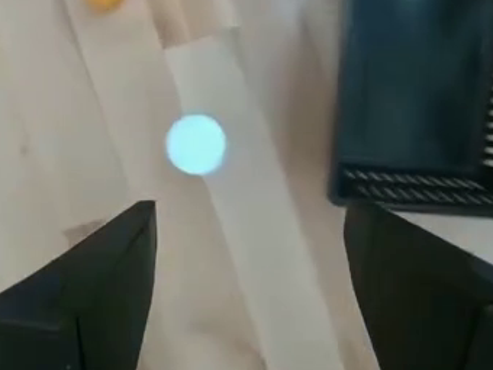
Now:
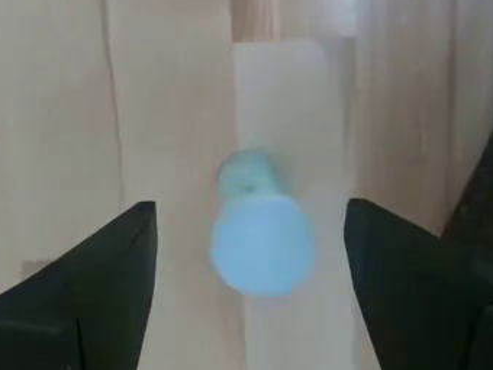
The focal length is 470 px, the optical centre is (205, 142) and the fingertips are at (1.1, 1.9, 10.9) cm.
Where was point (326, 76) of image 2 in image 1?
[226, 55]
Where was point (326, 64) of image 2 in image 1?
[224, 48]
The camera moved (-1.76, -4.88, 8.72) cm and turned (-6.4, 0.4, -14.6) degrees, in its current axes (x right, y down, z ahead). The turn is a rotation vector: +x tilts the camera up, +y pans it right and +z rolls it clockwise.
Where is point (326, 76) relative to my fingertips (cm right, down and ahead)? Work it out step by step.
In image 1: (226, 55)
Lens distortion: small
With the camera's turn undone = (226, 55) rotated by (6.4, -0.4, 14.6) degrees = (252, 8)
Parallax in x = 252 − 326 = -74 px
Pixels from centre = 252 − 205 = 47 px
Depth = (focal length × move right − pixels from centre × move ahead) ÷ parallax = (470 × (-1.76) − 47 × 8.72) ÷ (-74) = (-827.2 − 409.84) ÷ (-74) = -1237.04 ÷ (-74) = 16.7 cm
Right of the camera = (x − centre x) × depth ÷ focal length = (326 − 205) × 16.7 ÷ 470 = 4.3 cm
Down from the camera = (y − centre y) × depth ÷ focal length = (76 − 142) × 16.7 ÷ 470 = -2.3 cm
From the fingertips = (right, down, depth) − fingertips = (4.3, -2.3, 16.7) − (1.1, 1.9, 10.9) = (3.2, -4.2, 5.8) cm
Is that point where the fingertips would close? no
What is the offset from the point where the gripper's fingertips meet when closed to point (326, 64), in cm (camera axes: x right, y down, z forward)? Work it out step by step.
In image 1: (224, 48)
Lens distortion: small
With the camera's turn undone = (224, 48) rotated by (6.4, -0.4, 14.6) degrees = (252, 0)
Parallax in x = 252 − 326 = -74 px
Pixels from centre = 252 − 205 = 47 px
Depth = (focal length × move right − pixels from centre × move ahead) ÷ parallax = (470 × (-1.76) − 47 × 8.72) ÷ (-74) = (-827.2 − 409.84) ÷ (-74) = -1237.04 ÷ (-74) = 16.7 cm
Right of the camera = (x − centre x) × depth ÷ focal length = (326 − 205) × 16.7 ÷ 470 = 4.3 cm
Down from the camera = (y − centre y) × depth ÷ focal length = (64 − 142) × 16.7 ÷ 470 = -2.8 cm
From the fingertips = (right, down, depth) − fingertips = (4.3, -2.8, 16.7) − (1.1, 1.9, 10.9) = (3.2, -4.7, 5.8) cm
Is that point where the fingertips would close? no
